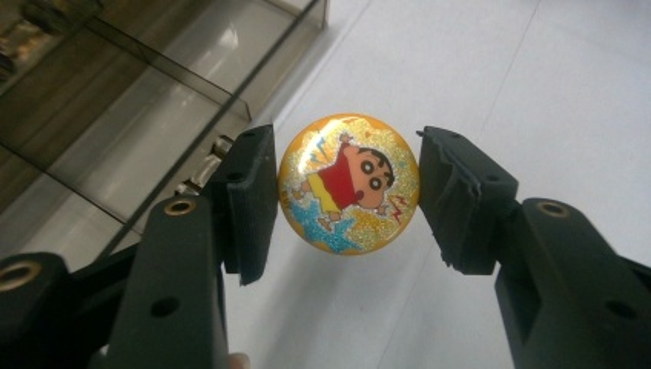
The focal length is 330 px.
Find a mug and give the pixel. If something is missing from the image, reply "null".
null
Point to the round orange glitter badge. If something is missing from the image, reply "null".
(350, 185)
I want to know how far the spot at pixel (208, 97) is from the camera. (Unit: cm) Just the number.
17.2
